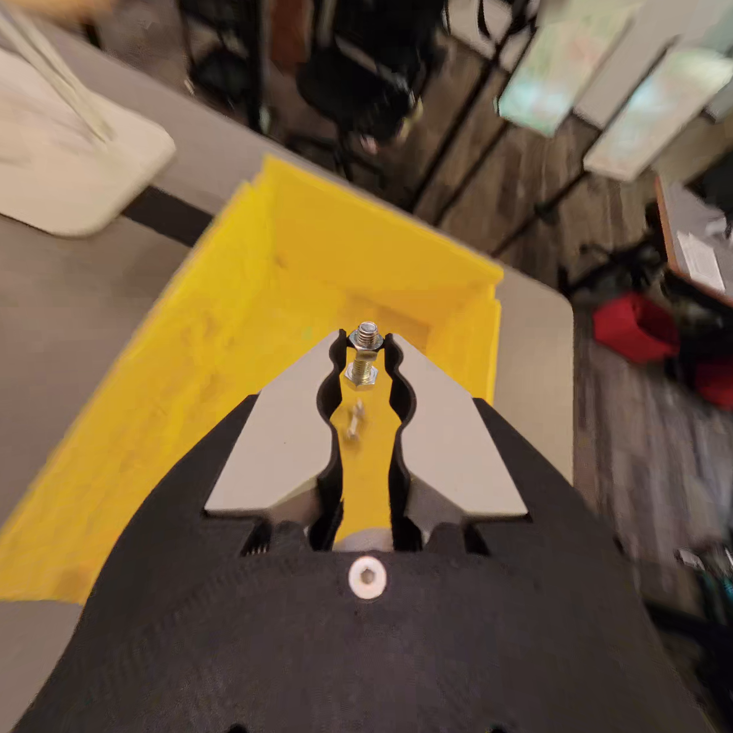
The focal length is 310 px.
Q1. is the camera less than 1.2 m away from pixel <707, 504>
A1. Nope.

Q2. What's the depth of pixel <550, 197> in this frame? Roughly is fine.
A2. Approx. 2.7 m.

Q3. Range to pixel <596, 179>? Roughly is fine.
A3. Approx. 3.1 m.

Q4. From the camera's point of view, is pixel <275, 513> or pixel <487, 235> farther away?
A4. Pixel <487, 235>.

